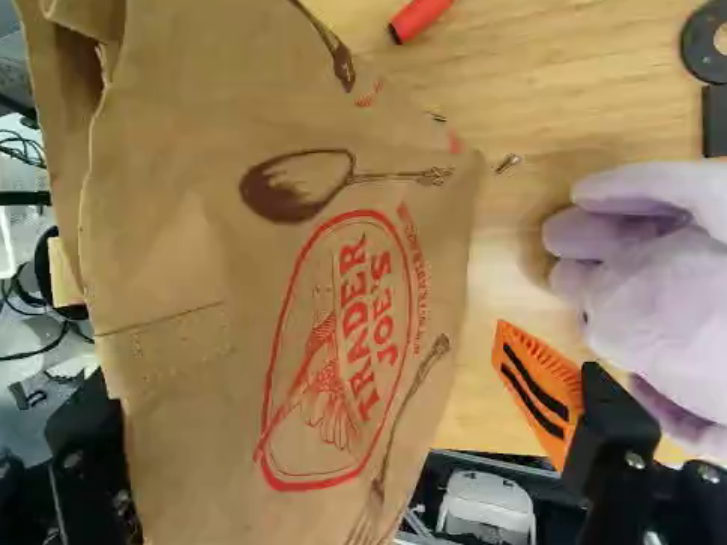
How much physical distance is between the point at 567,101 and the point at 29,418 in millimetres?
2445

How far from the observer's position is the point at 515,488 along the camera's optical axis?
0.790 metres

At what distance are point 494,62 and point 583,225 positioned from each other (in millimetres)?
181

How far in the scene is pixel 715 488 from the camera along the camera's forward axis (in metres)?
0.101

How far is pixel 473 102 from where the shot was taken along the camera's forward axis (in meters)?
0.360

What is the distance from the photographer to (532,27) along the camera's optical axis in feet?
1.097

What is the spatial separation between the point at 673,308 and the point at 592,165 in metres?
0.191

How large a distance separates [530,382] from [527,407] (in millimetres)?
12

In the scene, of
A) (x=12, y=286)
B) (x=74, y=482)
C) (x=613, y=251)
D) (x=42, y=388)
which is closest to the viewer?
(x=74, y=482)

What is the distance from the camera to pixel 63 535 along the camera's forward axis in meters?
0.086

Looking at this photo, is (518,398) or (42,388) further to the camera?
(42,388)

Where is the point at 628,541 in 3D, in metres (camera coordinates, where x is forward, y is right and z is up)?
(0.090, 0.063, -0.064)

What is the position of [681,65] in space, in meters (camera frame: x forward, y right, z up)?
(0.314, 0.284, 0.186)

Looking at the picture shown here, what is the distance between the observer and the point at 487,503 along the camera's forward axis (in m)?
0.752

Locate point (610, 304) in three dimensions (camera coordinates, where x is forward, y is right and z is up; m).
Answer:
(0.236, 0.157, -0.020)

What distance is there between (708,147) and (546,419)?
1.123 ft

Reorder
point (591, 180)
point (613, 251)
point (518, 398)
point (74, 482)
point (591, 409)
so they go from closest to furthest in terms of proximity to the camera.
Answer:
point (74, 482) → point (591, 409) → point (518, 398) → point (591, 180) → point (613, 251)

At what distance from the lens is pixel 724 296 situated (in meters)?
0.192

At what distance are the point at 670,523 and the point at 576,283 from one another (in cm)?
25.3

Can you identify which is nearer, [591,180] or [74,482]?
[74,482]

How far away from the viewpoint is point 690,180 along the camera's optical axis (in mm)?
208

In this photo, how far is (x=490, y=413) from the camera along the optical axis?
423 mm
